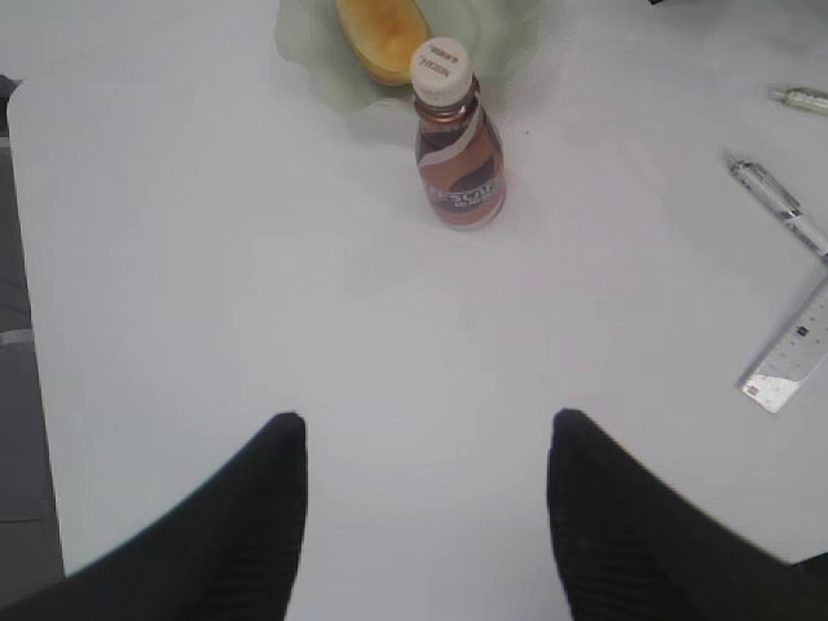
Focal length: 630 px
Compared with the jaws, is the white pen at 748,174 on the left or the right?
Right
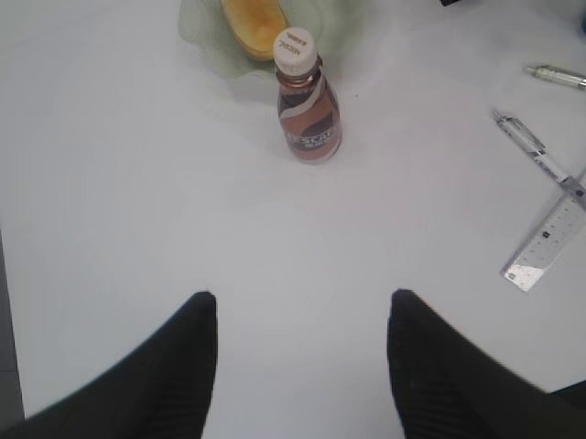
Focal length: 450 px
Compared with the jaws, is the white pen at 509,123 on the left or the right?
Right
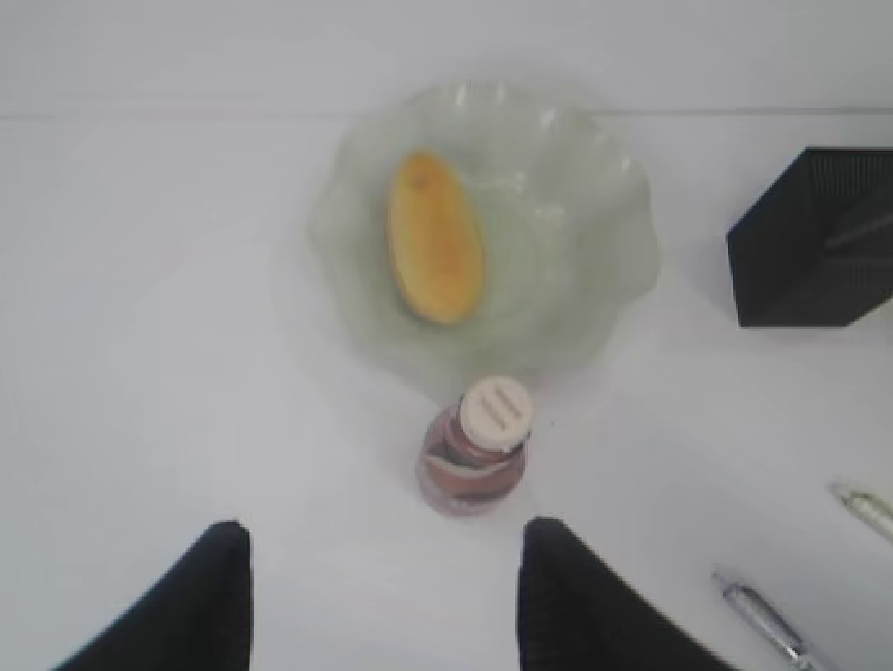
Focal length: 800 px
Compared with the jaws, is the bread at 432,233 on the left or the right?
Right
